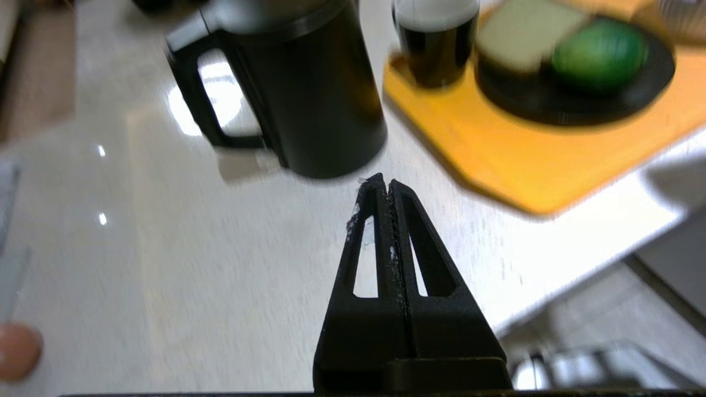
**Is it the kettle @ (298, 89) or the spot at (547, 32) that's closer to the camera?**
the kettle @ (298, 89)

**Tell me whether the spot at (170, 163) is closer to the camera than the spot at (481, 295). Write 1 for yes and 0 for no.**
0

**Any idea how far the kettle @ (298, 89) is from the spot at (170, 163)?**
about 29 centimeters

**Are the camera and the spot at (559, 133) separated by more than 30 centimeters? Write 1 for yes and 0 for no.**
1

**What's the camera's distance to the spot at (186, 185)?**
about 47 centimeters

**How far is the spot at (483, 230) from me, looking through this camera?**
about 36 centimeters

